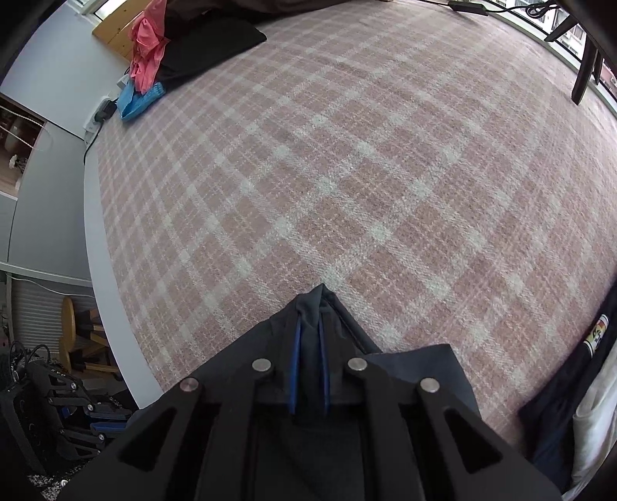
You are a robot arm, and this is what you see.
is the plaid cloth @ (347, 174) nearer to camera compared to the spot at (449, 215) no
